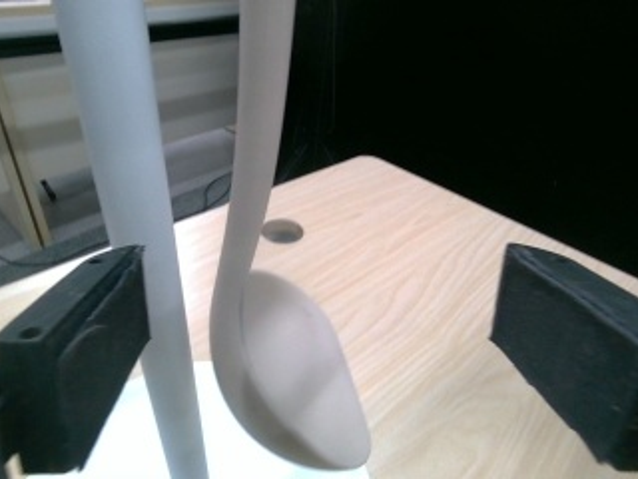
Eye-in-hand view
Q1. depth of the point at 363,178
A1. around 24.5 in

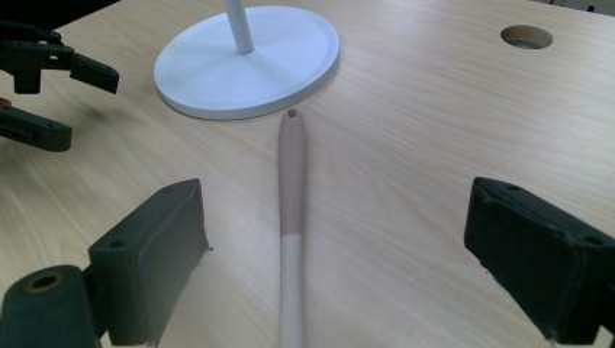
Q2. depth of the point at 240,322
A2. around 7.3 in

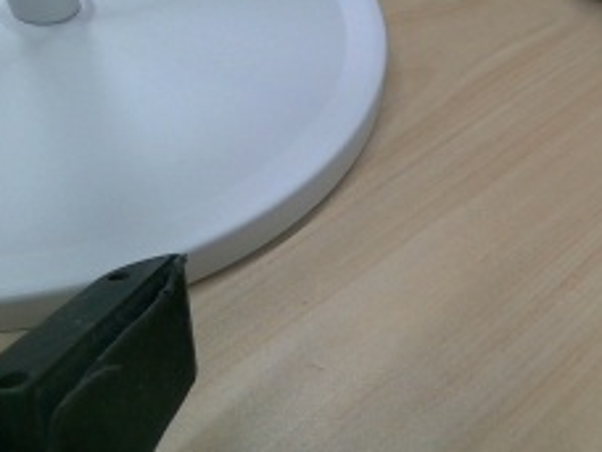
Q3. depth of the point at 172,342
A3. around 3.5 in

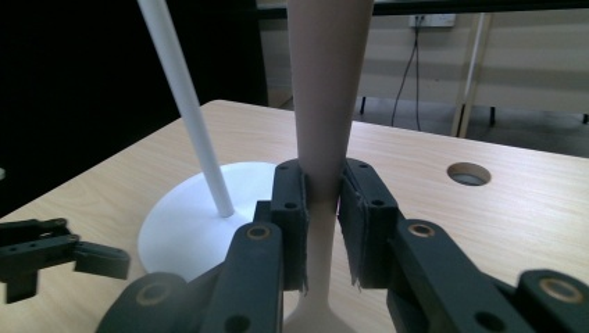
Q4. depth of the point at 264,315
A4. around 1.9 in

